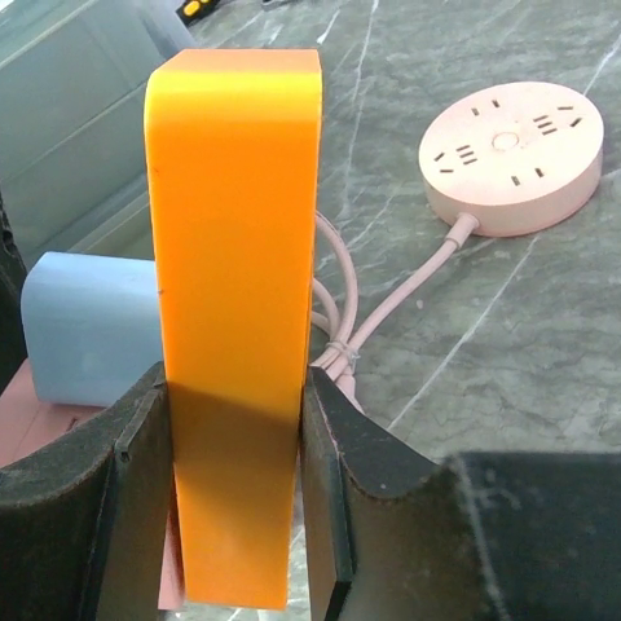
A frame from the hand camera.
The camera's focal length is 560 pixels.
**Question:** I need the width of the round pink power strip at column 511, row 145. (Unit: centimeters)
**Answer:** Roughly 9.7 cm.

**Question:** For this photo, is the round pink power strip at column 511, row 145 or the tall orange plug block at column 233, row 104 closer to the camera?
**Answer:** The tall orange plug block is closer to the camera.

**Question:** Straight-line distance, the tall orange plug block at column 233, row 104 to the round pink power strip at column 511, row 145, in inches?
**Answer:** Somewhere around 11.1 in.

